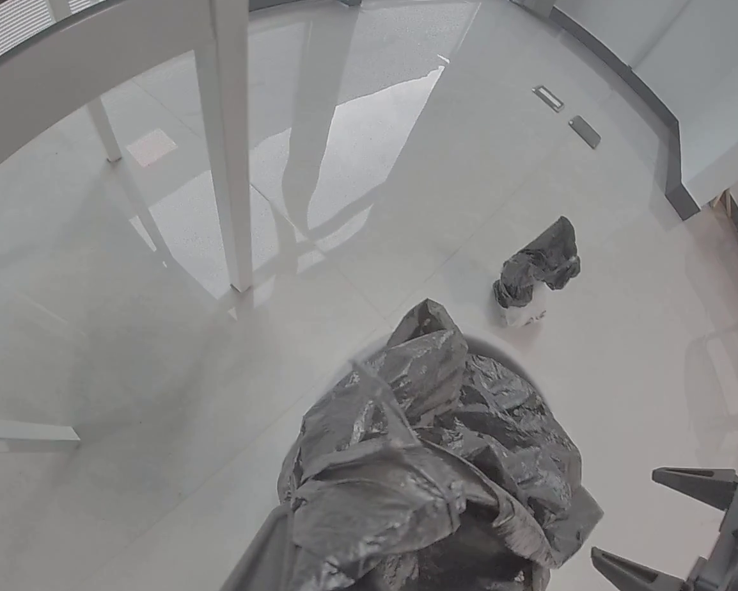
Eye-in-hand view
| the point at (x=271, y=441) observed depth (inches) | 15.4 |
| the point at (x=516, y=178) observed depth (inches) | 30.4 |
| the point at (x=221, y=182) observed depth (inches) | 10.4 |
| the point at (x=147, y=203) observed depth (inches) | 18.3 |
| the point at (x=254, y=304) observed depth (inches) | 17.9 |
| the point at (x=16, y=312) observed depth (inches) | 12.8 |
